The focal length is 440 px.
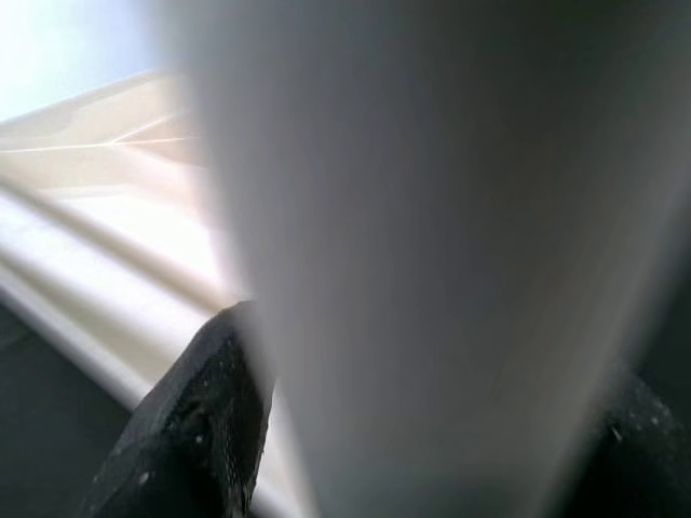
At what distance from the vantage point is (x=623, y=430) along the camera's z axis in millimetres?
63

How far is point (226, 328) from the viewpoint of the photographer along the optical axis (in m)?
0.074

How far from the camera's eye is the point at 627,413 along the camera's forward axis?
64mm

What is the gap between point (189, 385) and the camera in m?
0.063

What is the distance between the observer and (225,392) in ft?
0.230

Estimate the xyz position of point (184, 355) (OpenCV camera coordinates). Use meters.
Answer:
(-0.025, 0.015, 0.070)

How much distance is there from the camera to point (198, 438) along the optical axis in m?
0.063

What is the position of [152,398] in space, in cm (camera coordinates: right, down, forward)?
(-2.8, 2.0, 6.5)

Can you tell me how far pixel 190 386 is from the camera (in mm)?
63

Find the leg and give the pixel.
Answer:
(432, 259)

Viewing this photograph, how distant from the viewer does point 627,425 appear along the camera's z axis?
63mm
